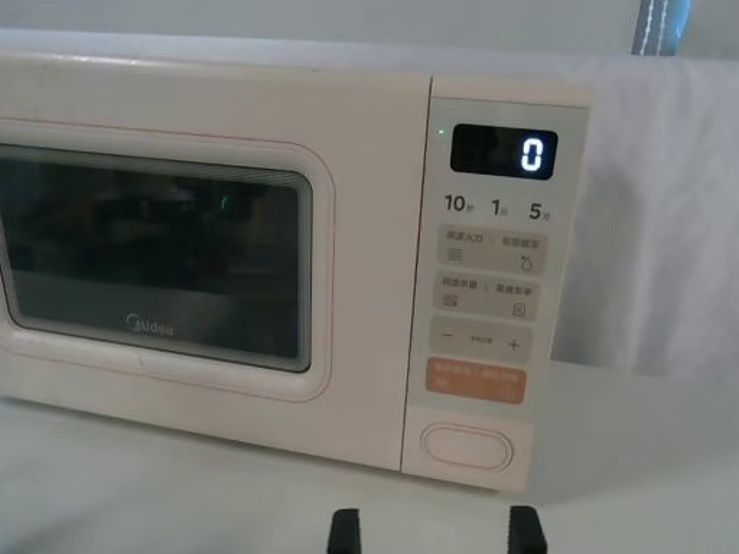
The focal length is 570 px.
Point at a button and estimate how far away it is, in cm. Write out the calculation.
Location: (468, 446)
Edges: (422, 440), (512, 453)
Apparent span = √((512 − 422)² + (453 − 440)²) = 91 px
True span ≈ 5.6 cm
Distance = focal length × true span / apparent span = 570 × 5.6 / 91 = 35.1 cm
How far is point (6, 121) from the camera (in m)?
0.334
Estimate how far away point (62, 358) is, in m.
0.395
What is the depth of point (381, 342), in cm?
34.0
